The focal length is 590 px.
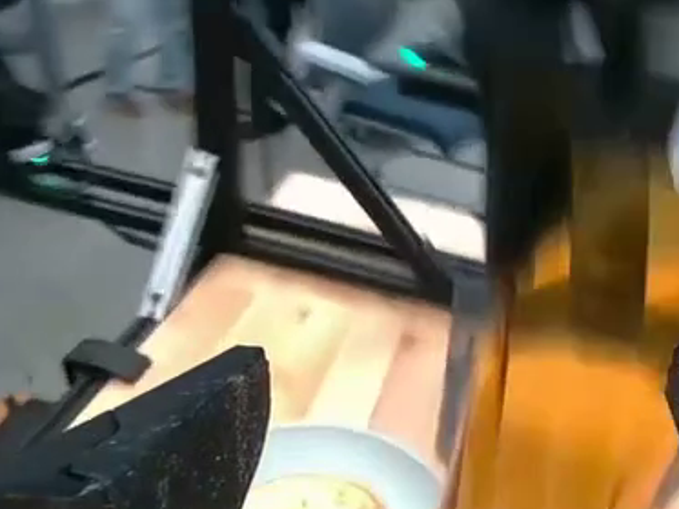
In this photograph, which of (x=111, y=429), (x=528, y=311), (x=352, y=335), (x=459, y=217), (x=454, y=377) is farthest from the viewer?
(x=459, y=217)

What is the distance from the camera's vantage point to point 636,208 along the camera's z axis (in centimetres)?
15.6

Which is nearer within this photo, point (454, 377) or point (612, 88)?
point (612, 88)

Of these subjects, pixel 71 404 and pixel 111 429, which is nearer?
pixel 111 429

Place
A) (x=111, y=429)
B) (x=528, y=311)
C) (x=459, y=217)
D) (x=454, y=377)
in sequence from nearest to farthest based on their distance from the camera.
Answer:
(x=111, y=429) → (x=528, y=311) → (x=454, y=377) → (x=459, y=217)

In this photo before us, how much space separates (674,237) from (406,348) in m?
0.368

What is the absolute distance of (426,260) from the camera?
21.23 inches

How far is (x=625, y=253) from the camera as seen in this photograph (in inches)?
6.30

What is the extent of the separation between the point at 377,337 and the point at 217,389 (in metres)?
0.442

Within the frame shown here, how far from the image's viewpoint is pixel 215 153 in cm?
54.0

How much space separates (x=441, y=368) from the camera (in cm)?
49.6

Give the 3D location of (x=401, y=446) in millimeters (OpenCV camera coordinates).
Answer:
(43, 130, 397)

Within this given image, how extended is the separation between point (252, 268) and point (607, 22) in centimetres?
47.7

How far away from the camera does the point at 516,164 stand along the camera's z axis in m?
0.166

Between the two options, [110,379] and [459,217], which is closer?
[110,379]

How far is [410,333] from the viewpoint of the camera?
0.527m

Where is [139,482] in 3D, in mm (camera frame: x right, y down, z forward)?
(-22, 25, 68)

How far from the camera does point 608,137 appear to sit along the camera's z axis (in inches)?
6.05

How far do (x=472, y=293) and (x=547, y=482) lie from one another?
0.862ft

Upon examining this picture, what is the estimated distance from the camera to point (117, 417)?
78 mm

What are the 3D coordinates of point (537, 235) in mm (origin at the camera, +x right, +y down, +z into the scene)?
(61, -6, 174)

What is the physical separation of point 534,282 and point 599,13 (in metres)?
0.080

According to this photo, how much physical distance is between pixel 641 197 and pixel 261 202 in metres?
0.486
